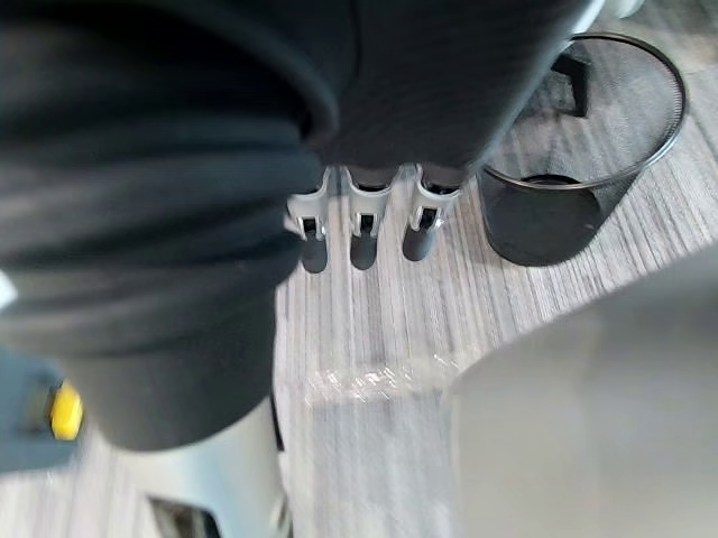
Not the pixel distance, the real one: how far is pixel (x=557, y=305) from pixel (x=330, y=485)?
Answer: 19.1 inches
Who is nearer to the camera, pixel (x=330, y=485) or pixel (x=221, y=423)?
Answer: pixel (x=221, y=423)
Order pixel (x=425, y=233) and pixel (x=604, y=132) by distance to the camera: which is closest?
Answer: pixel (x=425, y=233)
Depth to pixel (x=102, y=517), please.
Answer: 29.5 inches
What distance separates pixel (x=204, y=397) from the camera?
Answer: 2.4 inches
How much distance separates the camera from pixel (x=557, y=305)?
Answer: 21.7 inches
